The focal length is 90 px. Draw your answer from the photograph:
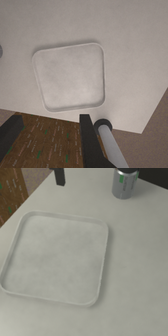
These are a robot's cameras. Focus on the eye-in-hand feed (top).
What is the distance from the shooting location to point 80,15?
32.8 cm

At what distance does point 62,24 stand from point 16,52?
0.668ft

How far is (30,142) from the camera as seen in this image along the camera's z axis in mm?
589

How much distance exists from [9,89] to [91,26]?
0.418 metres

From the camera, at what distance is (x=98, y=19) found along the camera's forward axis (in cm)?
34.0

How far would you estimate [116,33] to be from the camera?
1.194 feet

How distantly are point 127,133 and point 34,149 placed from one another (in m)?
1.614

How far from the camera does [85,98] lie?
42.5cm

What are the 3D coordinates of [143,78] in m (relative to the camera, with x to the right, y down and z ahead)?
(0.253, -0.024, 0.437)

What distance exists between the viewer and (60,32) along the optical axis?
0.333m

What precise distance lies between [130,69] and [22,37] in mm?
444

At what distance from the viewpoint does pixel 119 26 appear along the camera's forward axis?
0.358 meters

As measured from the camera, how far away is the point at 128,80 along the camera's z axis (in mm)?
429

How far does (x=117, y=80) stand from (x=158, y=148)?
2.272m

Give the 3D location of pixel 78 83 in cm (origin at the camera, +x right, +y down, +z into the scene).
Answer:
(-2.7, -0.3, 39.9)

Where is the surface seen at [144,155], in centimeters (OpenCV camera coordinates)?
(112.4, 136.3, 193.3)

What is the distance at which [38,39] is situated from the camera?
0.328 metres
